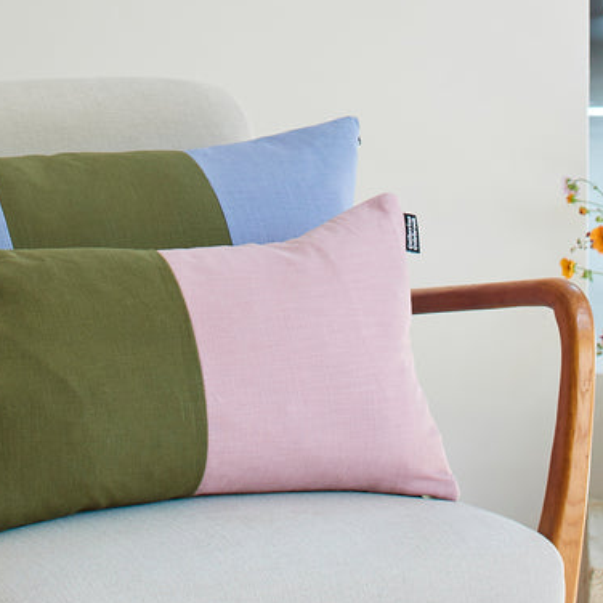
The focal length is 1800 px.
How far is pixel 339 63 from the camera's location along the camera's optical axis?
2.64 meters

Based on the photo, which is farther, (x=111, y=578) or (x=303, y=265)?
(x=303, y=265)

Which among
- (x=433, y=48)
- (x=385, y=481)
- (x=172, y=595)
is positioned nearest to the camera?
(x=172, y=595)

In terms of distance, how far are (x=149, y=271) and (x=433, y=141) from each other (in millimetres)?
1070

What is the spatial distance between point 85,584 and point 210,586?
0.10 m

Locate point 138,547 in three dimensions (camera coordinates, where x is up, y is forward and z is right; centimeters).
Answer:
(-20, 149, -13)

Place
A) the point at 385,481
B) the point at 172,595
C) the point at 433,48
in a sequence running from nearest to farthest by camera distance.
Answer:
the point at 172,595, the point at 385,481, the point at 433,48

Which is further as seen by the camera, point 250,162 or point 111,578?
point 250,162

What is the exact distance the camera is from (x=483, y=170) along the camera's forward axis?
2.65 meters

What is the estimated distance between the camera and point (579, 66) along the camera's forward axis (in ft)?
8.66

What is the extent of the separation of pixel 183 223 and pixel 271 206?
10cm

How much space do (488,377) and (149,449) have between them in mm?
1176

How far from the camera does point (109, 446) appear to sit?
1557 mm

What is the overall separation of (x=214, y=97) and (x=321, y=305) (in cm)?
45

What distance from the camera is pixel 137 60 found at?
8.66 feet

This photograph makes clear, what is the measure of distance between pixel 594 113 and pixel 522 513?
664 millimetres

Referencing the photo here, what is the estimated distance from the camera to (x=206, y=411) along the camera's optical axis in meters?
1.60

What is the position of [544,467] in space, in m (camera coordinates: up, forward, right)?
(-0.24, 2.68, 0.36)

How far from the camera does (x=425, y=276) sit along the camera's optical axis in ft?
8.76

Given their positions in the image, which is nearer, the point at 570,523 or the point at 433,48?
the point at 570,523

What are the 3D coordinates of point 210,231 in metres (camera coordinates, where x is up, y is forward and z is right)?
(0.07, 1.81, -0.09)

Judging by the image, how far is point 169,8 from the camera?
263cm

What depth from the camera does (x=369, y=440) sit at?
168 cm
